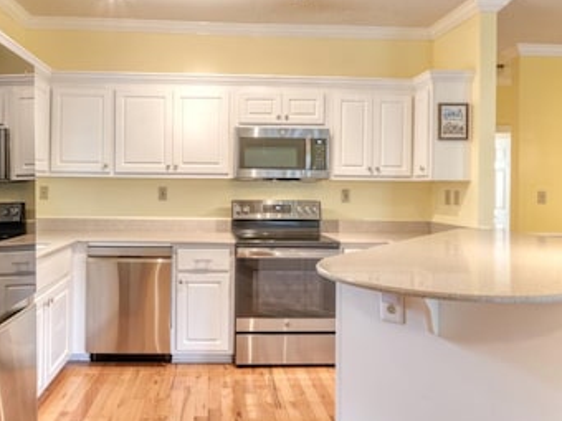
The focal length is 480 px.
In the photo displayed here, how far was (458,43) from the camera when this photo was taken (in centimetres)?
382

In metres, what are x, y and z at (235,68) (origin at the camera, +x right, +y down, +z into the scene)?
(-0.39, -1.18, 3.94)

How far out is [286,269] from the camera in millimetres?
3450

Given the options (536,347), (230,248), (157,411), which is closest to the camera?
(536,347)

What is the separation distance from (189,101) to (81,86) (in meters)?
0.82

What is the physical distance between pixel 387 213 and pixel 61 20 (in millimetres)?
3138

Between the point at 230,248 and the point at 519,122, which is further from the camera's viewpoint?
the point at 519,122

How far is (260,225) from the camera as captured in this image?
13.1ft

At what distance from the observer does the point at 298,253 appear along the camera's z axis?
136 inches

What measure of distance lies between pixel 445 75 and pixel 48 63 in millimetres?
3067

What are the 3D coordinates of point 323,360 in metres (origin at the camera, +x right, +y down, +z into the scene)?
(0.28, 1.05, 3.53)

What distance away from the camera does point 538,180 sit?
15.8ft

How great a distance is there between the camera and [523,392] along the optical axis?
5.38 ft

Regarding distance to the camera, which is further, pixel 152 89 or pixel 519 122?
pixel 519 122

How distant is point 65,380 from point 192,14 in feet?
9.15

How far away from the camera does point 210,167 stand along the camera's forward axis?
3711 millimetres

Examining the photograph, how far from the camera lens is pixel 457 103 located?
12.1ft

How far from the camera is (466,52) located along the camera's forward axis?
3.70 metres

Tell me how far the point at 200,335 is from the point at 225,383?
0.41 meters

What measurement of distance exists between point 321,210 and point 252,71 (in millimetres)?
1291

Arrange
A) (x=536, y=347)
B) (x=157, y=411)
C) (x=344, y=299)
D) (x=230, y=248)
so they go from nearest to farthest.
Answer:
(x=536, y=347)
(x=344, y=299)
(x=157, y=411)
(x=230, y=248)

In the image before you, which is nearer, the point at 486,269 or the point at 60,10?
the point at 486,269

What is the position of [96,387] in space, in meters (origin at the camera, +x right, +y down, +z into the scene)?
(-1.18, 1.12, 3.01)
